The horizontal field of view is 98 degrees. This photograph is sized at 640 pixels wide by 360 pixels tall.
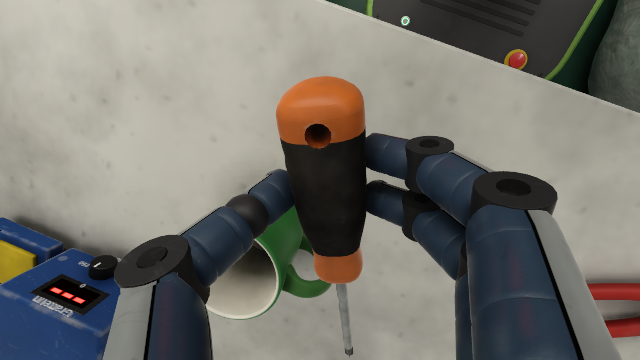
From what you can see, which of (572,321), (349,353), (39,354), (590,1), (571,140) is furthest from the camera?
(590,1)

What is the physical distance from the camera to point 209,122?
0.893ft

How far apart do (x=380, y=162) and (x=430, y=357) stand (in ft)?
0.980

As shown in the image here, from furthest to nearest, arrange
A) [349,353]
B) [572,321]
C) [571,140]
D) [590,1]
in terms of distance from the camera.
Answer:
[590,1] > [571,140] > [349,353] > [572,321]

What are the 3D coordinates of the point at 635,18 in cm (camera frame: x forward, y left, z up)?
(69.2, -77.5, 39.7)

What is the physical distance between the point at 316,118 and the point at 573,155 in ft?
0.823

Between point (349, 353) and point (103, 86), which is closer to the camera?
point (349, 353)

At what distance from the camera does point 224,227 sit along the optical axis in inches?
3.65

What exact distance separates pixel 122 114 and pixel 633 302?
0.517 m

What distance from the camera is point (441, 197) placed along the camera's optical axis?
0.278ft

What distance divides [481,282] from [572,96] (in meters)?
0.249

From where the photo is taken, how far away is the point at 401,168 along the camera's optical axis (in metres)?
0.103

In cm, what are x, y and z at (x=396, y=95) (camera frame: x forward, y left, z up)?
(23.9, -6.5, 7.2)

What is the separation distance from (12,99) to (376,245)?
414mm

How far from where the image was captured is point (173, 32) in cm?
25.4

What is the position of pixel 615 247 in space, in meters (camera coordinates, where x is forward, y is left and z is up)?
(0.245, -0.257, -0.059)

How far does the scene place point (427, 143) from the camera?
99mm

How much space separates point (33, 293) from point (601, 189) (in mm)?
515

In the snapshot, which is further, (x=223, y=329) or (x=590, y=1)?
(x=590, y=1)

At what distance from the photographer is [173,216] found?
1.016ft

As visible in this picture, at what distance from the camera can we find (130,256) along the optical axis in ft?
0.271

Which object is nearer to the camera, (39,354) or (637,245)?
(637,245)

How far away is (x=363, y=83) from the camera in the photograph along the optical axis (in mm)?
240
